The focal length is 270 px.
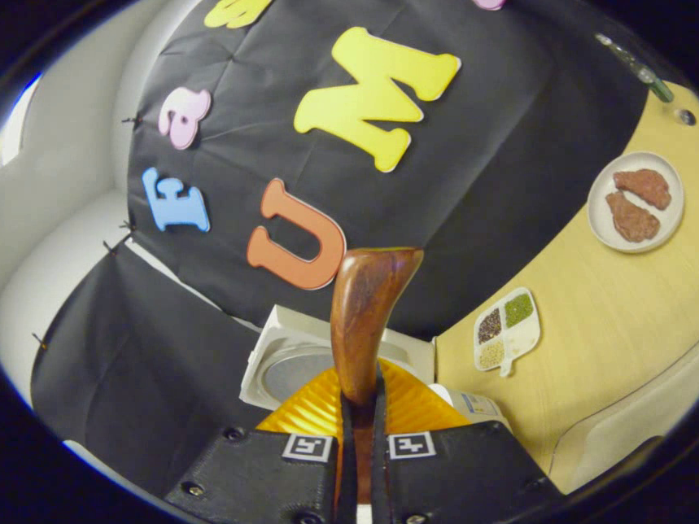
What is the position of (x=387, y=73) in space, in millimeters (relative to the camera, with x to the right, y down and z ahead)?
(78, -464, 422)

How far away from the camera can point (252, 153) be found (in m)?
0.61

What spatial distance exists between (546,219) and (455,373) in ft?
1.52

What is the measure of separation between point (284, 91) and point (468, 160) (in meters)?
0.48

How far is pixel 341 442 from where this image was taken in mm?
69

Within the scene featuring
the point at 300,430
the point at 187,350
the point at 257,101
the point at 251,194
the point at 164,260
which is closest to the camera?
the point at 300,430

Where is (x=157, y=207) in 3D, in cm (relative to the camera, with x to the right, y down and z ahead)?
(-74.6, -23.6, 78.9)

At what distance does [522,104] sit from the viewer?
356 mm

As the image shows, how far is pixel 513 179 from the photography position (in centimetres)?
46.5

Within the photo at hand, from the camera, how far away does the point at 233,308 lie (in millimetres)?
914

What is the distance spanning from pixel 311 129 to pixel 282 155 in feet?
0.34

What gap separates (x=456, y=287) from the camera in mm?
640

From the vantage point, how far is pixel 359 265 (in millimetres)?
91

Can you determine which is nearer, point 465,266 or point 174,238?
point 465,266

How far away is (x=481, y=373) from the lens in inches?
17.22

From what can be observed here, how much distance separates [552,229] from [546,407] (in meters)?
0.46

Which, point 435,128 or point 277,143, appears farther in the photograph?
point 277,143

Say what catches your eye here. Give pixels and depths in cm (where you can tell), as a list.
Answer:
- plate (635,201)
- bottle (637,69)
- table (617,317)
- cooker lid (295,362)
- clear container (641,415)
- wooden spoon (363,317): 9.3 cm
